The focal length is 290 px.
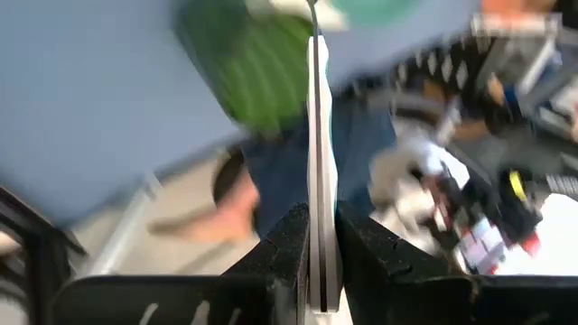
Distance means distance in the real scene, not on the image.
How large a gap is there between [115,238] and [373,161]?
1.539 feet

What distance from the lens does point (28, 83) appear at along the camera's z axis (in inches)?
8.81

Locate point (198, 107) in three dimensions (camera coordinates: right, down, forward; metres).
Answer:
(-0.106, -0.066, 0.332)

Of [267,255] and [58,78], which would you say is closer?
[267,255]

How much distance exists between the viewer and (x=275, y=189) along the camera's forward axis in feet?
2.073

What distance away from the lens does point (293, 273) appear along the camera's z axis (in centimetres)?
6.2

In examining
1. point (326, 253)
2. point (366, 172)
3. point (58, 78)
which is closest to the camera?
point (326, 253)

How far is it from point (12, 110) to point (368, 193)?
0.766 meters

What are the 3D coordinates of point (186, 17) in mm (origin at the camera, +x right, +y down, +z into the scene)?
(-88, -124, 243)

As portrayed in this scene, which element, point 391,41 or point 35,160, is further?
point 391,41

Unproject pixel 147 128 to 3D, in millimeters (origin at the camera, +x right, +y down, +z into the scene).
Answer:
(-153, -40, 310)

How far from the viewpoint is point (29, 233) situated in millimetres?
279

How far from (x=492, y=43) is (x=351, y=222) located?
0.860 meters

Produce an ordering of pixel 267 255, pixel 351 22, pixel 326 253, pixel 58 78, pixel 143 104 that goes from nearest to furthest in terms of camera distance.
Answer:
pixel 267 255
pixel 326 253
pixel 58 78
pixel 143 104
pixel 351 22

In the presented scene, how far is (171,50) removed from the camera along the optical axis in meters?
0.272

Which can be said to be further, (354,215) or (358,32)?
(358,32)

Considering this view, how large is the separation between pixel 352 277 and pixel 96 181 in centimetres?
32.3

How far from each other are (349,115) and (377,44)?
127 millimetres

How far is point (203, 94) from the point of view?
1.064 feet

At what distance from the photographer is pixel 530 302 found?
0.128 feet

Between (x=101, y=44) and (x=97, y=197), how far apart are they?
0.173m

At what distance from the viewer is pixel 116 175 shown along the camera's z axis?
323 mm

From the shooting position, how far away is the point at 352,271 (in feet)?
0.280
